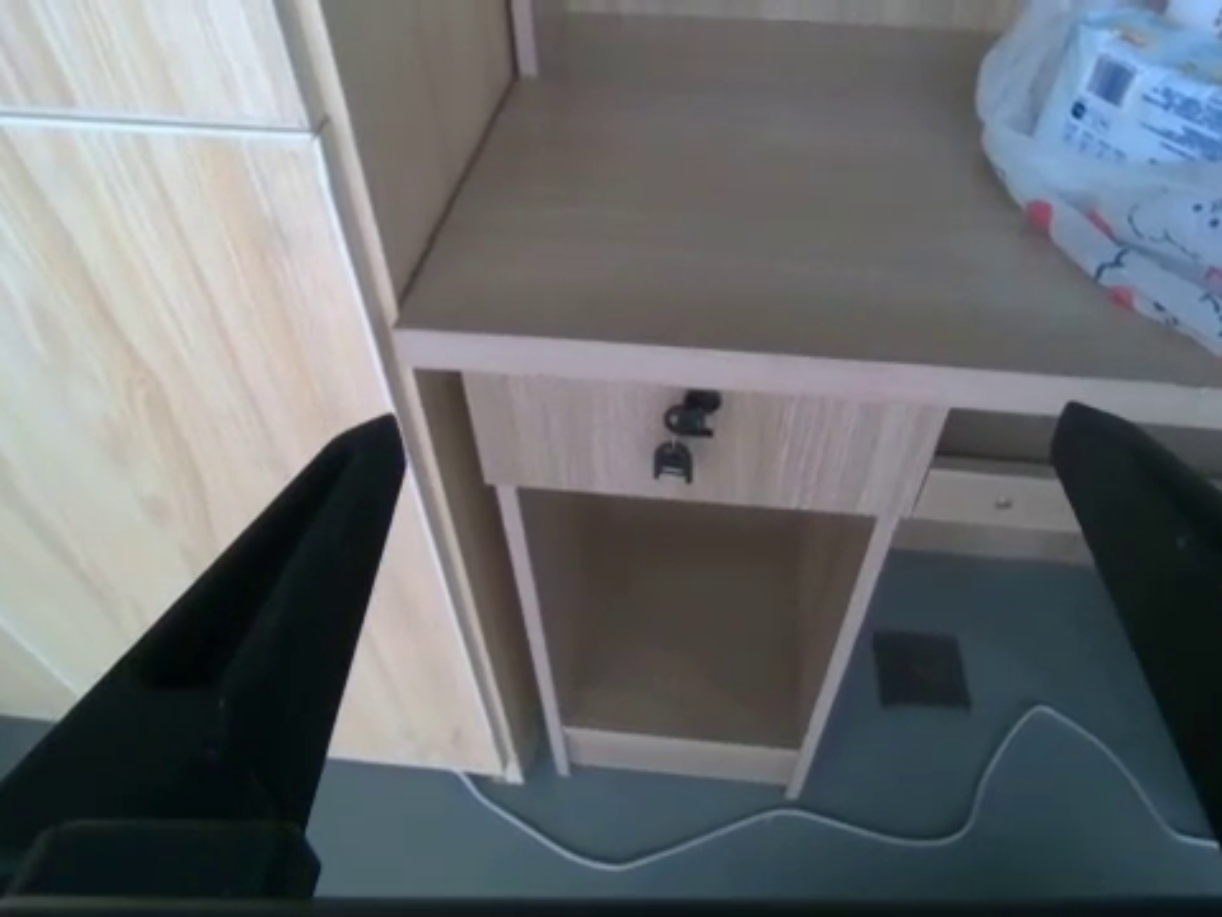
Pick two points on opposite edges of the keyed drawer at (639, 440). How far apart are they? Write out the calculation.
Physical size ≈ 26.5 cm
Endpoints: (476, 428), (910, 461)
Size in pixels = √((910 - 476)² + (461 - 428)²) = 435 px
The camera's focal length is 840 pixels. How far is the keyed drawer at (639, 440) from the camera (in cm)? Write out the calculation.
Distance = focal length × physical size / size in pixels = 840 × 26.5 / 435 = 51.2 cm
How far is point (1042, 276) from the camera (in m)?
0.48
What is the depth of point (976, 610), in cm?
107.7
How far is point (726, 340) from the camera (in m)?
0.44
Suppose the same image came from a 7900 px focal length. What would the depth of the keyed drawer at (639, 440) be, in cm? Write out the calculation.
Distance = focal length × physical size / size in pixels = 7900 × 26.5 / 435 = 481.3 cm
